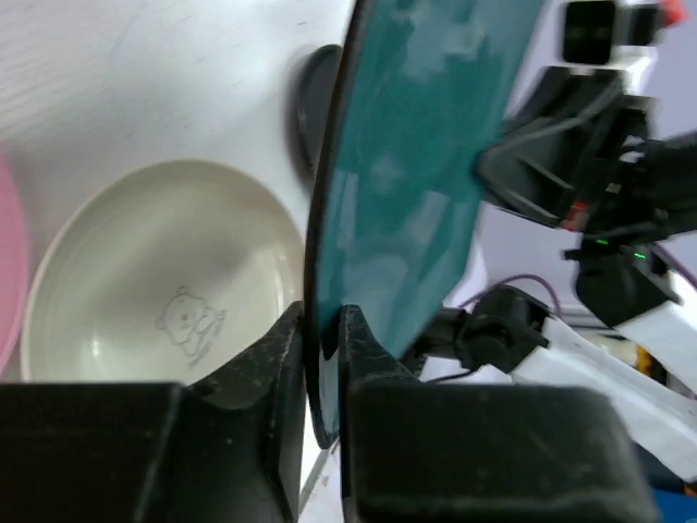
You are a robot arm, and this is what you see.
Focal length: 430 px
Check whether the distance from the camera to the spot at pixel (320, 137) is below 7 in.
Options: Yes | No
=> No
Seen from the camera, which is farther off, the spot at pixel (357, 199) or the spot at pixel (77, 439)?
Options: the spot at pixel (77, 439) | the spot at pixel (357, 199)
=> the spot at pixel (357, 199)
How far into the scene is the spot at pixel (75, 215), counting from the camera?
Options: 77.7 in | 35.8 in | 16.5 in | 7.6 in
=> 7.6 in
checking depth order, the spot at pixel (233, 268) or the spot at pixel (438, 258) nearer the camera?
Options: the spot at pixel (233, 268) | the spot at pixel (438, 258)
=> the spot at pixel (438, 258)
What's the z-distance of the spot at pixel (486, 159) from the camera?
Options: 1.9 in | 5.5 in | 3.2 in | 9.4 in
=> 9.4 in
